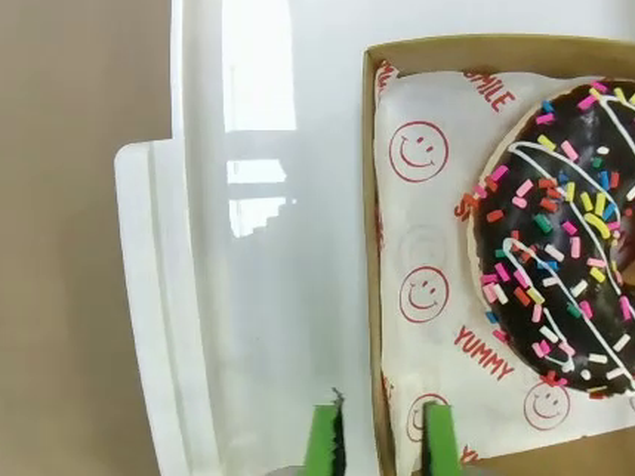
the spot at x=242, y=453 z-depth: 16.7 centimeters
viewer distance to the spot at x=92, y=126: 15.8 centimeters
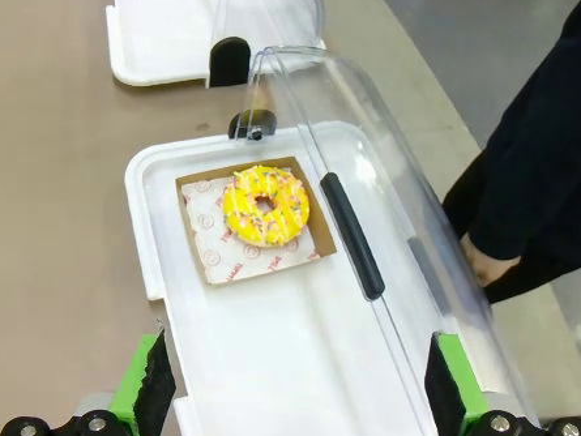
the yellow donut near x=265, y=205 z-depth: 50.4 centimeters
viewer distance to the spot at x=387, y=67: 209.6 centimeters
